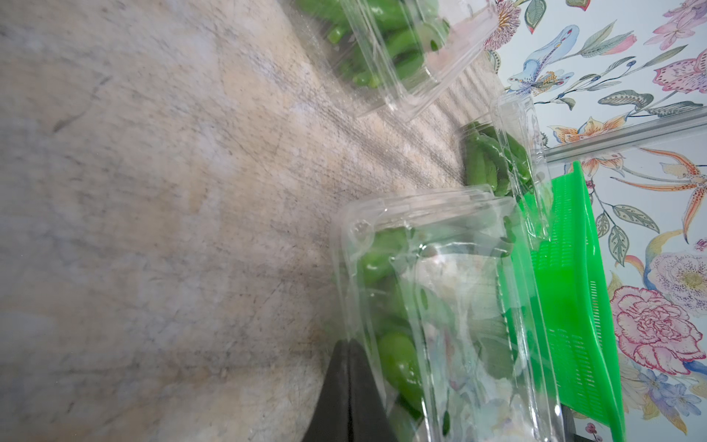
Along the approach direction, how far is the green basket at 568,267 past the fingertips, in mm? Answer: 164 millimeters
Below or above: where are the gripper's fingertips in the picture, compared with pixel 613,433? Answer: Above
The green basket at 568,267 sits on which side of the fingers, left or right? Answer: Right
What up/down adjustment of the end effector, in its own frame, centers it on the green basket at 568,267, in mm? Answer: Down: 89 millimeters
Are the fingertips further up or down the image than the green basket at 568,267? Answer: Down
